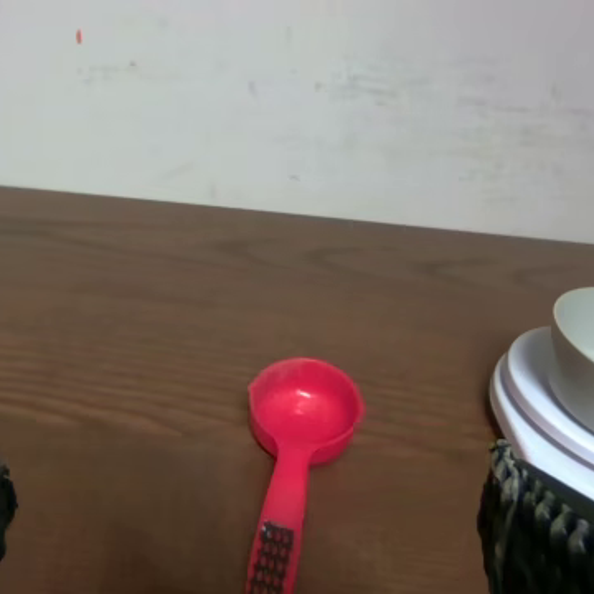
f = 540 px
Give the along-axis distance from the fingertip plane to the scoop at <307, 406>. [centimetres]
Roughly 19.2 cm.
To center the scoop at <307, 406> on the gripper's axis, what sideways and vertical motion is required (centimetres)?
Move the gripper 3.4 cm to the right and 12.9 cm down.
